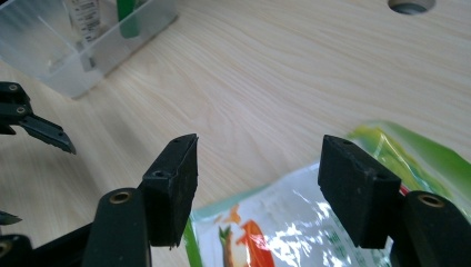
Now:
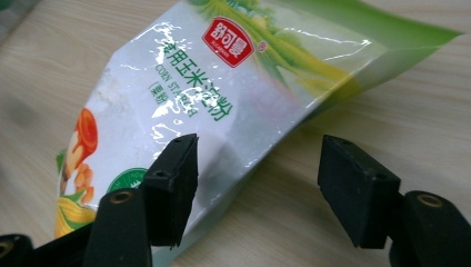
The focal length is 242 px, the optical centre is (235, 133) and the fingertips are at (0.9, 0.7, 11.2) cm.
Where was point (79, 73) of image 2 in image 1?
[201, 130]
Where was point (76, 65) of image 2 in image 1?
[197, 118]
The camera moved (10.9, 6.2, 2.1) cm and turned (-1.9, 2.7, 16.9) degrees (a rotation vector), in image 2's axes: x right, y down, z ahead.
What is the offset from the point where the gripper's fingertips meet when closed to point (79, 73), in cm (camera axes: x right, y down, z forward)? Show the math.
Same point in image 1: (201, 130)
Lens distortion: small
Without the rotation = (201, 130) rotated by (1.9, -2.7, -16.9) degrees = (189, 134)
Parallax in x = 189 - 79 = 110 px
Pixels from centre = 189 - 235 = -46 px
Depth = (focal length * move right - pixels from centre * move ahead) / parallax = (242 * 10.9 - (-46) * 2.1) / 110 = (2637.8 - (-96.6)) / 110 = 2734.4 / 110 = 24.9 cm
Right of the camera ~ -16.2 cm
Down from the camera ~ -6.2 cm
From the fingertips = (right, down, depth) - fingertips = (-16.2, -6.2, 24.9) - (0.9, 0.7, 11.2) = (-17.1, -6.9, 13.7) cm
Is that point where the fingertips would close? no
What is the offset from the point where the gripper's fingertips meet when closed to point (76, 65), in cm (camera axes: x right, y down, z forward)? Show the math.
Same point in image 1: (197, 118)
Lens distortion: small
Without the rotation = (197, 118) rotated by (1.9, -2.7, -16.9) degrees = (181, 123)
Parallax in x = 181 - 76 = 105 px
Pixels from centre = 181 - 235 = -54 px
Depth = (focal length * move right - pixels from centre * move ahead) / parallax = (242 * 10.9 - (-54) * 2.1) / 105 = (2637.8 - (-113.4)) / 105 = 2751.2 / 105 = 26.2 cm
Right of the camera ~ -17.4 cm
Down from the camera ~ -7.5 cm
From the fingertips = (right, down, depth) - fingertips = (-17.4, -7.5, 26.2) - (0.9, 0.7, 11.2) = (-18.3, -8.2, 15.0) cm
Is that point where the fingertips would close? no
